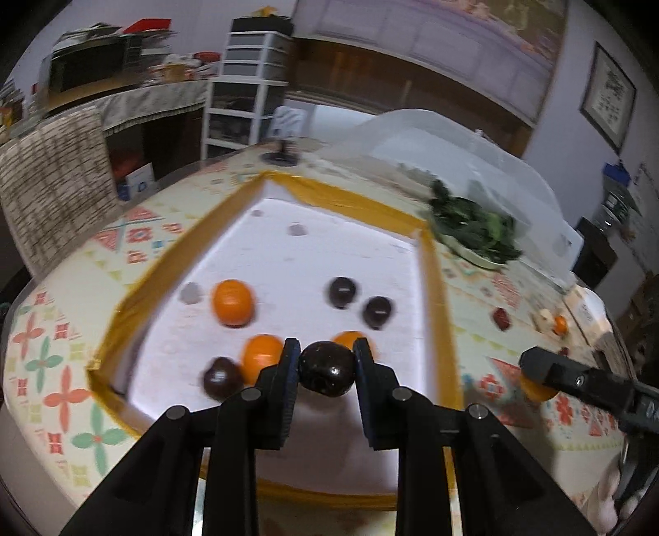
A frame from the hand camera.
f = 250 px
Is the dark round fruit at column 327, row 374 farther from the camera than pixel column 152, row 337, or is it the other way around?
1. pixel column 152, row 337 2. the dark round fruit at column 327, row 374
1.
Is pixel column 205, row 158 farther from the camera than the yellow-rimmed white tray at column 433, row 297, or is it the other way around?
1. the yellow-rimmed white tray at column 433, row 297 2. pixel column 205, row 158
2.
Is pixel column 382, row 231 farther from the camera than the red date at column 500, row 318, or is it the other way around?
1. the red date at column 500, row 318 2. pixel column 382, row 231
2.
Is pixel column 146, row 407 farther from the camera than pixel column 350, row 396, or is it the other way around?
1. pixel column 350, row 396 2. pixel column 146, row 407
1.
